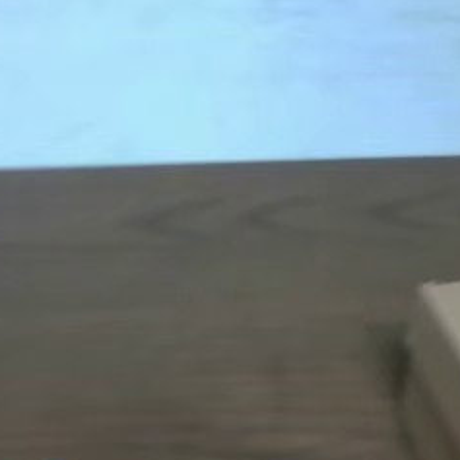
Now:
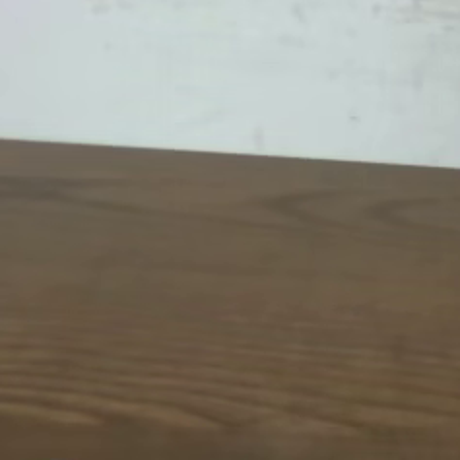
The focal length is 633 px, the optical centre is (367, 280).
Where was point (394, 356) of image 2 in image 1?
[274, 378]
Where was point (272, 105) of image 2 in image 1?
[133, 114]
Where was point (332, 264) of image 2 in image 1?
[209, 285]
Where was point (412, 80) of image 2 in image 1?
[274, 79]
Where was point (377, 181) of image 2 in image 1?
[250, 183]
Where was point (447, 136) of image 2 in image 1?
[316, 131]
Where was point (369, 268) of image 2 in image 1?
[246, 285]
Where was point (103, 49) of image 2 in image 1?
out of view
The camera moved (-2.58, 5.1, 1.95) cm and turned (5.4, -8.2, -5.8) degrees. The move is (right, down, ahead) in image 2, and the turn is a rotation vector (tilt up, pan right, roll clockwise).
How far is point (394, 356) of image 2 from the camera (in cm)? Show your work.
Match in image 1: (274, 378)
Lens distortion: small
Without the rotation = (274, 378) rotated by (-5.4, 8.2, 5.8) degrees = (352, 433)
Parallax in y = 433 - 356 = 77 px
Pixels from centre = 433 - 280 = 153 px
Depth = (focal length * move down - pixels from centre * move ahead) / parallax = (633 * 5.1 - 153 * 1.95) / 77 = (3228.3 - 298.35) / 77 = 2929.95 / 77 = 38.1 cm
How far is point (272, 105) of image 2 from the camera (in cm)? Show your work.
Match in image 1: (133, 114)
Lens distortion: small
Without the rotation = (133, 114) rotated by (-5.4, 8.2, 5.8) degrees = (249, 165)
Parallax in y = 165 - 105 = 60 px
Pixels from centre = 165 - 280 = -115 px
Depth = (focal length * move down - pixels from centre * move ahead) / parallax = (633 * 5.1 - (-115) * 1.95) / 60 = (3228.3 - (-224.25)) / 60 = 3452.55 / 60 = 57.5 cm
